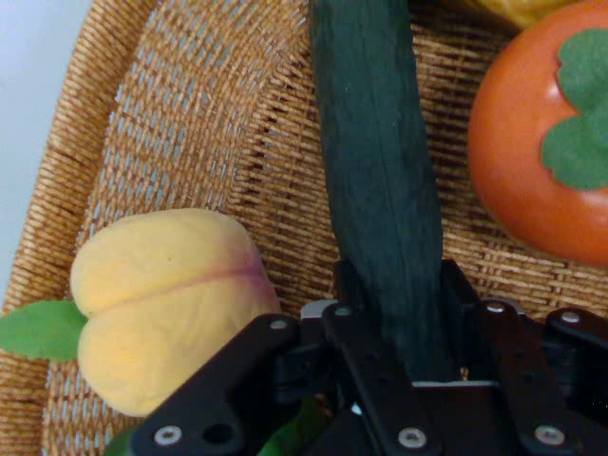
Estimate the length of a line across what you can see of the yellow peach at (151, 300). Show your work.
True size ≈ 7.4 cm
Endpoints: (78, 358), (244, 228)
Apparent size = √((244 − 78)² + (358 − 228)²) = 211 px
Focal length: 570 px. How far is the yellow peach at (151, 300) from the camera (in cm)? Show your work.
Distance from the camera = focal length × true size / apparent size = 570 × 7.4 / 211 = 20.0 cm
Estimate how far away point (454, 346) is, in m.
0.168
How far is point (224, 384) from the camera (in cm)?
11.9
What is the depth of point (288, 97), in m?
0.267
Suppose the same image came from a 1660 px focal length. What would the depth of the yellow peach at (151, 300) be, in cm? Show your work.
Distance from the camera = focal length × true size / apparent size = 1660 × 7.4 / 211 = 58.2 cm
